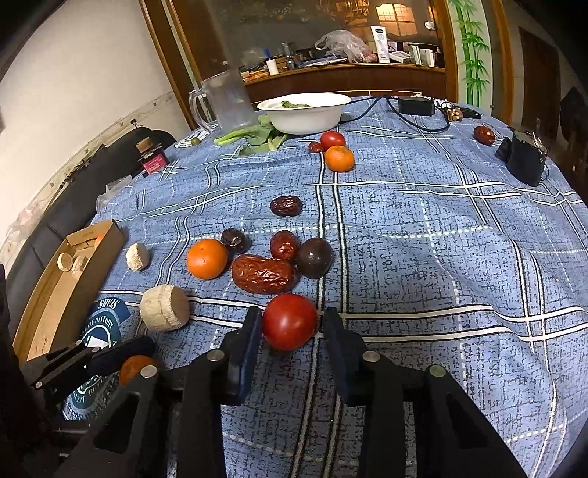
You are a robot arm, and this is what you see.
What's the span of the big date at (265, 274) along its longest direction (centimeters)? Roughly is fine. about 4 centimeters
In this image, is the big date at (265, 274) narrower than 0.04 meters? yep
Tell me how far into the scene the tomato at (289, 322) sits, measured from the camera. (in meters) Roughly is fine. about 0.11 meters
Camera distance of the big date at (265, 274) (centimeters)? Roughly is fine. about 14 centimeters
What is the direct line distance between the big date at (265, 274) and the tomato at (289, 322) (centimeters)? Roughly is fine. about 4 centimeters
